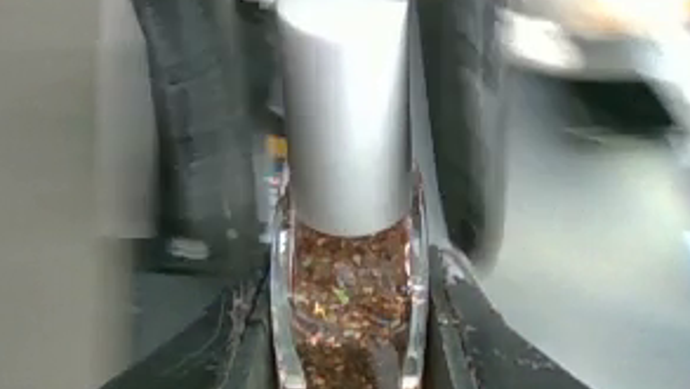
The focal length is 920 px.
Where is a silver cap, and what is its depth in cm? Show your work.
Location: (342, 95)
Endpoints: (283, 102), (408, 102)
Size in pixels = 408 - 283 = 125 px
Real size ≈ 1.5 cm
Depth = focal length × real size / size in pixels = 920 × 1.5 / 125 = 11.0 cm
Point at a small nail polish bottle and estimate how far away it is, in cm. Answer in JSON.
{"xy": [347, 347], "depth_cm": 11.9}
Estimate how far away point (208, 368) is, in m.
0.10
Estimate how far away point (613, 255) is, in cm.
69.7
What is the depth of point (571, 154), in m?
0.76
